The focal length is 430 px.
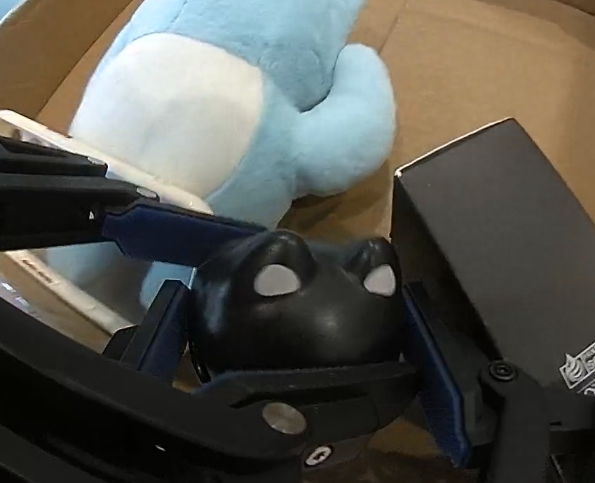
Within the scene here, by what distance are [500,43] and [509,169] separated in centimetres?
19.7

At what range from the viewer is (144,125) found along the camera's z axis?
6.67 inches

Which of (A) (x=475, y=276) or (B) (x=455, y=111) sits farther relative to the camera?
(B) (x=455, y=111)

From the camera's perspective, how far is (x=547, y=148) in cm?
22.0

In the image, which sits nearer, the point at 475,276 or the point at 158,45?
the point at 475,276

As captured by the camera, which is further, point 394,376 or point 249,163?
point 249,163

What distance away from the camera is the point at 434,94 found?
247 mm

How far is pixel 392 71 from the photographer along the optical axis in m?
0.257

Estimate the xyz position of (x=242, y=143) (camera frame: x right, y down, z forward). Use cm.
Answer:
(-2.2, -3.9, 16.8)

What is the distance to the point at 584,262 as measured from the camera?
10.1cm

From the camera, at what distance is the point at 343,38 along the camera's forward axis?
0.202m

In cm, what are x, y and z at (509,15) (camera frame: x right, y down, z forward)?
(16.1, -16.2, 26.2)

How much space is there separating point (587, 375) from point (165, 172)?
160 mm

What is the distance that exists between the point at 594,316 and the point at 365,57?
0.536ft

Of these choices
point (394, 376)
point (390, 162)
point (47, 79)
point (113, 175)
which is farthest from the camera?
point (47, 79)

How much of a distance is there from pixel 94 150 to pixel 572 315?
0.606 feet

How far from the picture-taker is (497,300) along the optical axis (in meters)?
0.101

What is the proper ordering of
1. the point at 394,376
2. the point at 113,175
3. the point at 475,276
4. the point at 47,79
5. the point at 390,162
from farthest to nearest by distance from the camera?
1. the point at 47,79
2. the point at 390,162
3. the point at 113,175
4. the point at 475,276
5. the point at 394,376

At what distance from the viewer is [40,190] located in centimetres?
9.8

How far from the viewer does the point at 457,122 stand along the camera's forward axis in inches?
9.31

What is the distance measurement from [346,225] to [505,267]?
0.404 feet

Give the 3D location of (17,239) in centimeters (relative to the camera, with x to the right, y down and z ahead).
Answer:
(-7.7, 0.2, 10.1)
